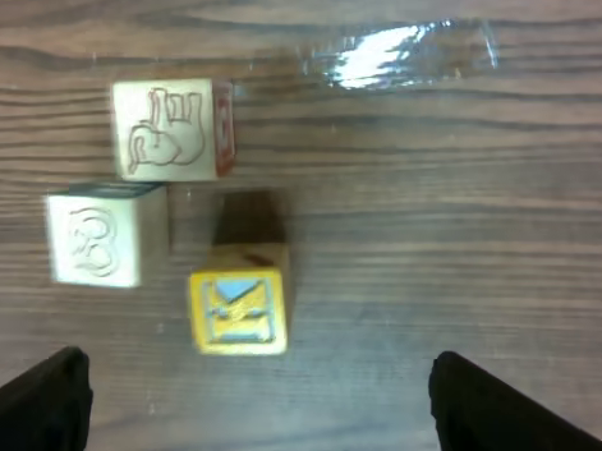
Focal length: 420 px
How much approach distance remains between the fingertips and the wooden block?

51 mm

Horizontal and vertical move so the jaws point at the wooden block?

left 31 mm, then up 44 mm

